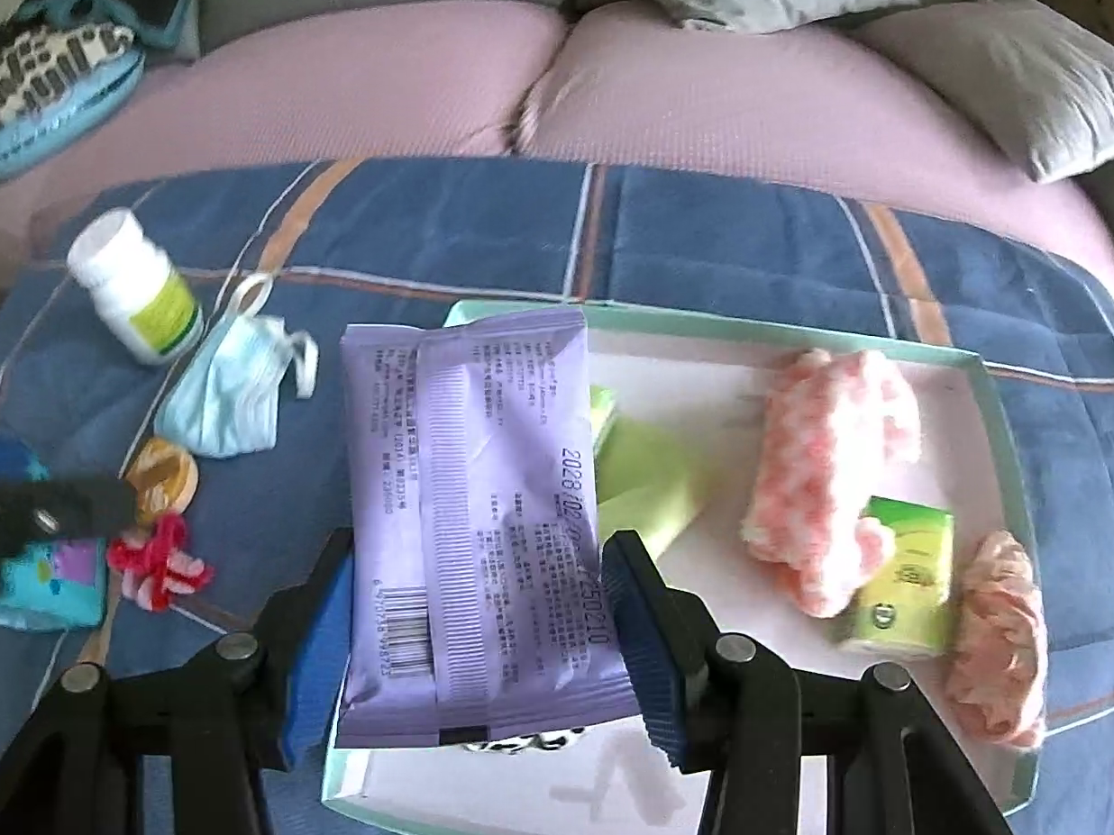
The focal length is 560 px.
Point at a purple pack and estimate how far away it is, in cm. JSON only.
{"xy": [481, 611], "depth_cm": 10.2}
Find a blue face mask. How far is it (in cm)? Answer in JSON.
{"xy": [222, 407], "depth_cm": 26.2}
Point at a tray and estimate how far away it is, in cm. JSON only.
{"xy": [607, 802], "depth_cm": 15.8}
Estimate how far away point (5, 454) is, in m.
0.197
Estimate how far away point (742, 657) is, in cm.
6.9
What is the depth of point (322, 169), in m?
0.423
